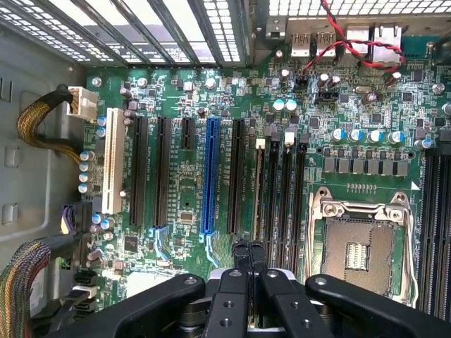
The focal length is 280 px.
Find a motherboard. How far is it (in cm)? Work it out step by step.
Pixel: (204, 158)
Edges: (80, 175), (425, 171)
Size in pixels = √((425 - 80)² + (175 - 171)²) = 345 px
Physical size ≈ 27.2 cm
Depth = focal length · physical size / size in pixels = 280 · 27.2 / 345 = 22.1 cm
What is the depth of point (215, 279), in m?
0.113
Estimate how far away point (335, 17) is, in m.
0.176
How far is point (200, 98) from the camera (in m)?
0.227
